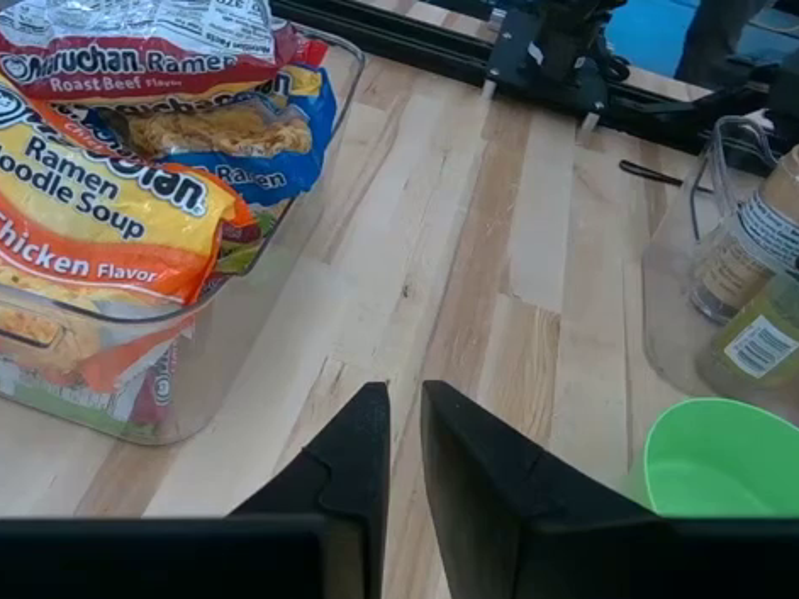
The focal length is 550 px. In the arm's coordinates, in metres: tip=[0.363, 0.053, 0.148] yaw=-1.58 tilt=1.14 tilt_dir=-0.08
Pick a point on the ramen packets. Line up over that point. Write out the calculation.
Ramen packets: pixel (87, 162)
Where the gripper would land: below the picture
Gap right in the picture ≈ -0.115 m
Gap up in the picture ≈ 0.131 m
Picture right, in the arm's axes = (cos(yaw), sin(yaw)) = (cos(-1.58), sin(-1.58)) = (-0.009, -1.000)
Picture up, in the arm's axes = (-sin(yaw), cos(yaw)) = (1.000, -0.009)
Move = gap right · picture right + gap up · picture up = -0.115 · (-0.009, -1.000) + 0.131 · (1.000, -0.009) = (0.132, 0.114) m
New position = tip + move = (0.363, 0.053) + (0.132, 0.114) = (0.495, 0.167) m
Distance to move = √(0.132² + 0.114²) = 0.174 m
Lined up to begin with (within 0.02 m)? 0.174 ≥ 0.02, so no
